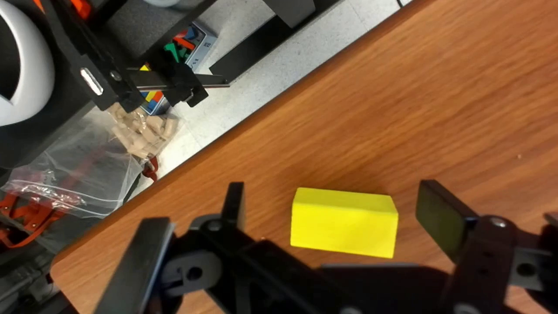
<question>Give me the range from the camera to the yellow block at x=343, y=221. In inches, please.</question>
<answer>Maybe 8 in.</answer>
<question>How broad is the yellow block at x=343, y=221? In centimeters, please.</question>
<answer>Maybe 4 cm.</answer>
